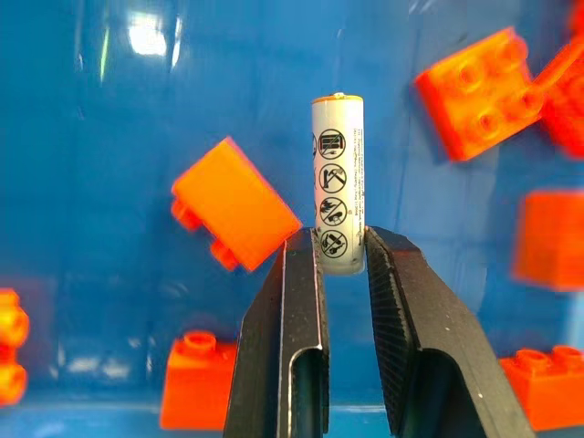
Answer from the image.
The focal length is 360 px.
1. How much greater is the camera distance to point column 497, row 292 than to point column 236, row 133 (millimeters)? Tell me briefly.
Around 22 mm deeper.
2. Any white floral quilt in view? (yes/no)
no
3. Locate the battery with one point.
column 336, row 182
4. Measured from the camera, is point column 424, row 137 farther than point column 251, row 319? (yes/no)
yes
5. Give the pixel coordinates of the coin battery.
The camera can't see the coin battery from here.
